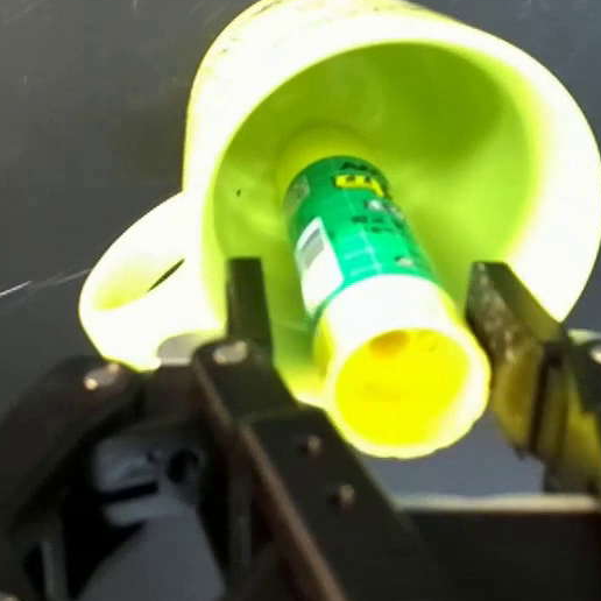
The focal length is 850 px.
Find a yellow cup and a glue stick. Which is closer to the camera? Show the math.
Yellow cup: pixel (450, 89), depth ≈ 24.3 cm
Glue stick: pixel (397, 353), depth ≈ 16.5 cm
Depths: 16.5 < 24.3
Closer: glue stick
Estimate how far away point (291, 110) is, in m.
0.257
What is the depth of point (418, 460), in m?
0.312
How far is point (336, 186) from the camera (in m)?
0.206
